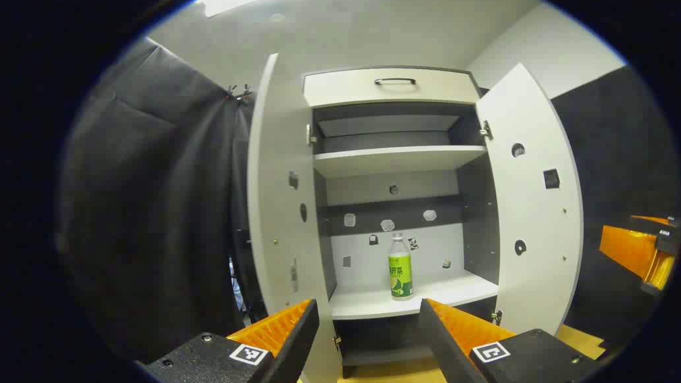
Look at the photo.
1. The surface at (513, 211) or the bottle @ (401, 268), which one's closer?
the surface at (513, 211)
